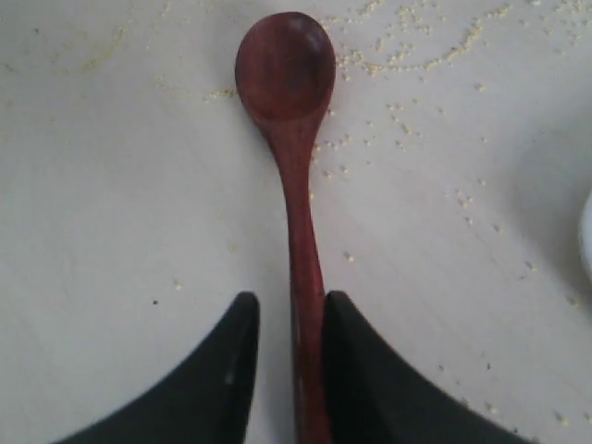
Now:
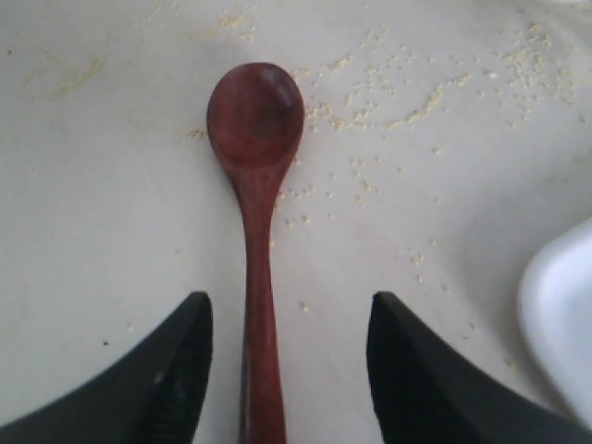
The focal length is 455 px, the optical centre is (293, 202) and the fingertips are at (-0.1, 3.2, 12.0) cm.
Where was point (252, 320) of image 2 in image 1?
[297, 270]
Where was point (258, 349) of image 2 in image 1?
[305, 299]
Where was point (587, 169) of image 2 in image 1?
out of view
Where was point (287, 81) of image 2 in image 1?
[315, 29]
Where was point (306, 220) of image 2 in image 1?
[345, 170]
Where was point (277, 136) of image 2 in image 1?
[309, 86]
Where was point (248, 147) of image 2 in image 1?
[279, 101]
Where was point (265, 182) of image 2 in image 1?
[300, 134]
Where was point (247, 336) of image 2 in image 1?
[293, 287]
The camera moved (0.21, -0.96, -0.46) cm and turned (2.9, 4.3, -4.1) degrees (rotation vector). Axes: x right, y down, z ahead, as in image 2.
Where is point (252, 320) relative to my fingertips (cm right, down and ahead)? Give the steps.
In image 1: (297, 270)
Lens distortion: small
With the camera's turn undone = (297, 270) rotated by (-2.9, -4.3, 4.1) degrees = (257, 293)
Parallax in y = 293 - 320 = -27 px
Pixels from centre = 293 - 202 = 91 px
Depth = (focal length * move down - pixels from centre * move ahead) / parallax = (455 * (-0.96) - 91 * (-0.46)) / (-27) = (-436.8 - (-41.86)) / (-27) = -394.94 / (-27) = 14.6 cm
Right of the camera = (x - centre x) * depth / focal length = (252 - 293) * 14.6 / 455 = -1.3 cm
Down from the camera = (y - centre y) * depth / focal length = (320 - 202) * 14.6 / 455 = 3.8 cm
From the fingertips = (right, down, depth) - fingertips = (-1.3, 3.8, 14.6) - (-0.1, 3.2, 12.0) = (-1.2, 0.6, 2.6) cm
Between the fingers? no
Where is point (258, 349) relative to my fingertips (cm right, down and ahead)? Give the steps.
In image 1: (305, 299)
Lens distortion: small
With the camera's turn undone = (305, 299) rotated by (-2.9, -4.3, 4.1) degrees = (263, 323)
Parallax in y = 323 - 349 = -26 px
Pixels from centre = 323 - 202 = 121 px
Depth = (focal length * move down - pixels from centre * move ahead) / parallax = (455 * (-0.96) - 121 * (-0.46)) / (-26) = (-436.8 - (-55.66)) / (-26) = -381.14 / (-26) = 14.7 cm
Right of the camera = (x - centre x) * depth / focal length = (258 - 293) * 14.7 / 455 = -1.1 cm
Down from the camera = (y - centre y) * depth / focal length = (349 - 202) * 14.7 / 455 = 4.7 cm
From the fingertips = (right, down, depth) - fingertips = (-1.1, 4.7, 14.7) - (-0.1, 3.2, 12.0) = (-1.0, 1.5, 2.7) cm
Between the fingers? no
